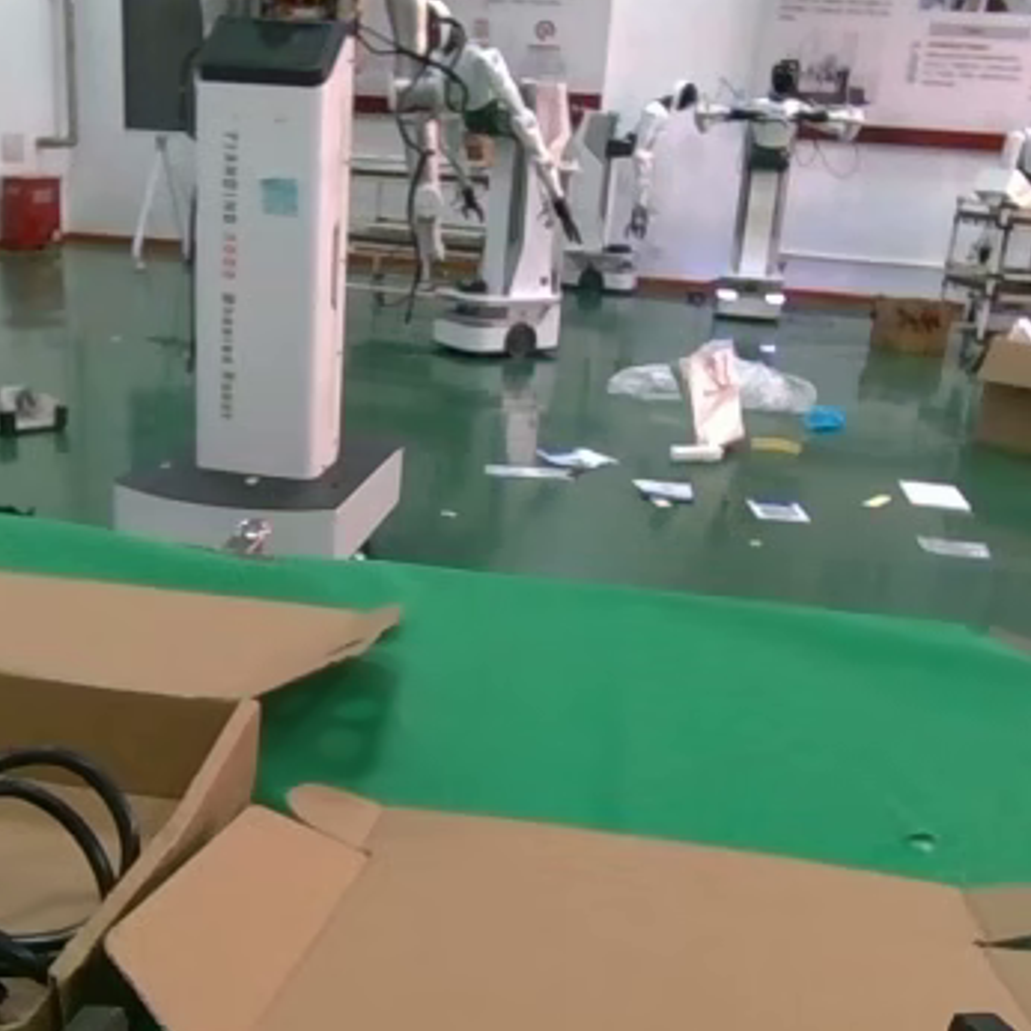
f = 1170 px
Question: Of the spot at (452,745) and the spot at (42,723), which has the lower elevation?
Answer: The spot at (452,745).

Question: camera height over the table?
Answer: 27.8 centimeters.

